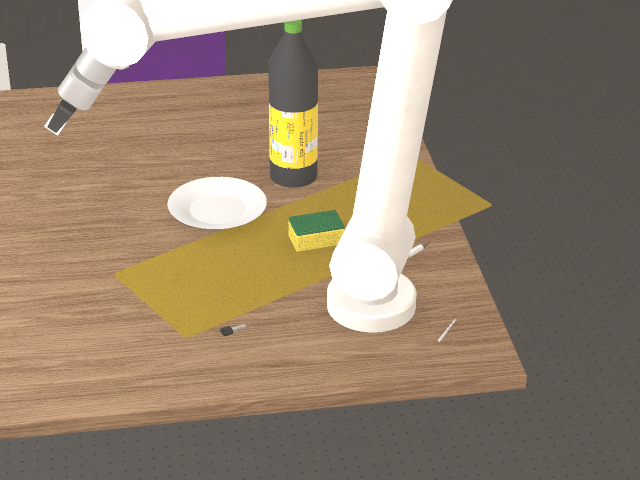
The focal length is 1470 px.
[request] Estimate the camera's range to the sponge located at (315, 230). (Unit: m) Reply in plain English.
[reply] The camera depth at the sponge located at (315, 230) is 2.50 meters.
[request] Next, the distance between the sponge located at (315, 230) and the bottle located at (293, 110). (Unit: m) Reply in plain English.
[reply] The distance from the sponge located at (315, 230) to the bottle located at (293, 110) is 0.24 meters.
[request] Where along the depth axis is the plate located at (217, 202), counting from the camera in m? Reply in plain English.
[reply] The plate located at (217, 202) has a depth from the camera of 2.64 meters.
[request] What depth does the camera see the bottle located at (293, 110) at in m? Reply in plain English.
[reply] The depth of the bottle located at (293, 110) is 2.61 meters.
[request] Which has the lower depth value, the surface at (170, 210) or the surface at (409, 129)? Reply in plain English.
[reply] From the camera's viewpoint, the closer of the surface at (170, 210) and the surface at (409, 129) is the surface at (409, 129).
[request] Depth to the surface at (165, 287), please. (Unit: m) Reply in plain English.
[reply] In this image, the depth of the surface at (165, 287) is roughly 2.43 meters.
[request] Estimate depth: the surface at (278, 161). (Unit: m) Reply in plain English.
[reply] From the viewpoint of this photo, the surface at (278, 161) is 2.67 meters away.
